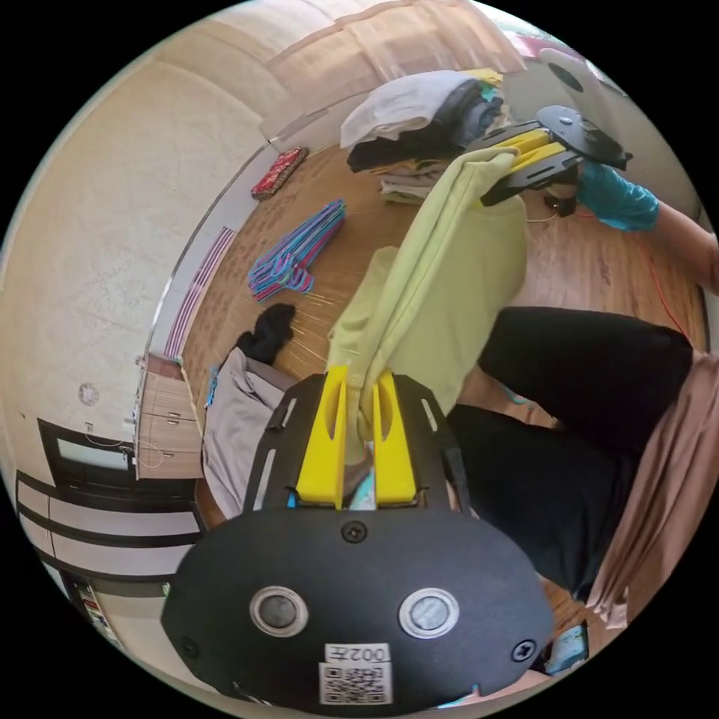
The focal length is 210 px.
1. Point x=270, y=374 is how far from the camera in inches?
Depth: 23in.
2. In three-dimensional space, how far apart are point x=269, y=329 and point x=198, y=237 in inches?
~67in
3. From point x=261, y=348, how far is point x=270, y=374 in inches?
Looks like 4in.
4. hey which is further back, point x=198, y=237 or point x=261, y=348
point x=198, y=237
